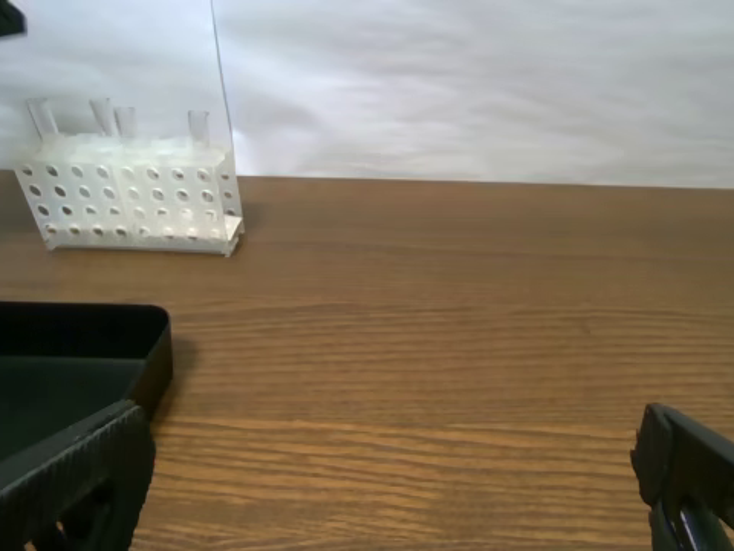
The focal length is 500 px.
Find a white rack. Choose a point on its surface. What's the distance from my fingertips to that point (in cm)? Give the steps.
Where the fingertips would meet: pixel (393, 434), depth: about 9.9 cm
White rack: pixel (124, 192), depth: about 44.4 cm
Ahead = object depth - fingertip depth = 44.4 - 9.9 = 34.5 cm
Right of the fingertips: about -23.9 cm
Down from the fingertips: about -10.9 cm
Straight-line distance = sqrt(ahead^2 + right^2 + down^2) = sqrt(34.5^2 + (-23.9)^2 + (-10.9)^2) = 43.4 cm
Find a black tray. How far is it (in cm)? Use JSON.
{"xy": [19, 366], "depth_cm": 33.9}
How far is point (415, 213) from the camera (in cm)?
55.2
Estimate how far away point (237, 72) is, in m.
0.557
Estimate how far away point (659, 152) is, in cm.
60.5
